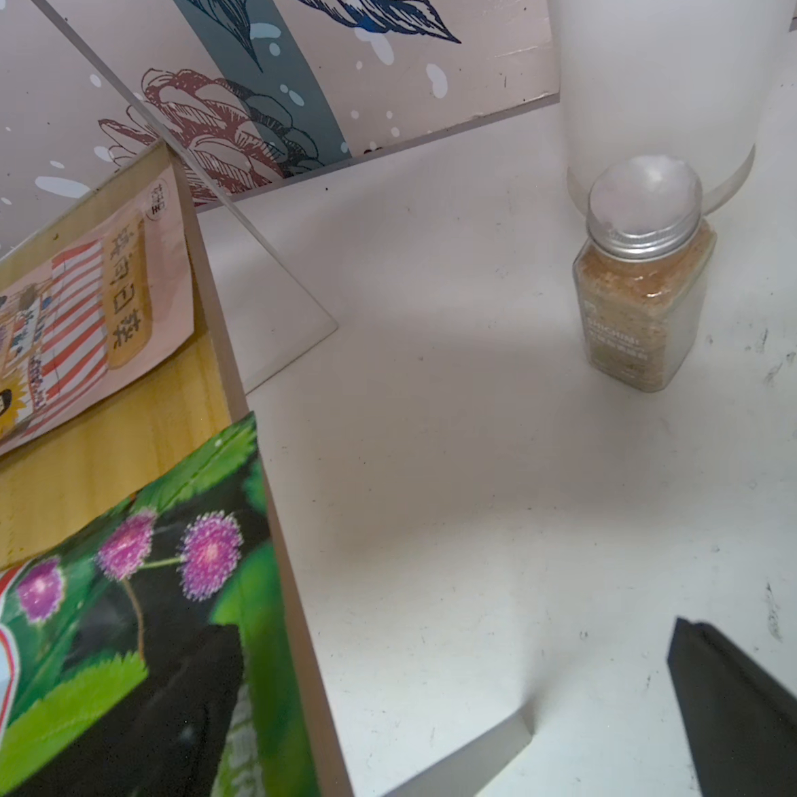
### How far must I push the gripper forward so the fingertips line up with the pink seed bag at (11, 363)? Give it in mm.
about 111 mm

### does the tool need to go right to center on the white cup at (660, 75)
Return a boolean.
true

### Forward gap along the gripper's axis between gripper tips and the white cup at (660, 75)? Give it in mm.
about 187 mm

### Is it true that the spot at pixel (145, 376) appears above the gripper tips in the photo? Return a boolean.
true

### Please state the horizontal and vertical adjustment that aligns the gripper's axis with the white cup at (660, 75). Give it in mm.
93 mm to the right / 113 mm up

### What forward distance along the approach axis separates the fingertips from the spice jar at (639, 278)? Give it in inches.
about 5.1 in

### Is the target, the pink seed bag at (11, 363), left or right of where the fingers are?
left

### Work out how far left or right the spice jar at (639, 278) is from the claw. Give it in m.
0.076 m to the right

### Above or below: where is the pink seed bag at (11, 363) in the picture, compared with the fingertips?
above

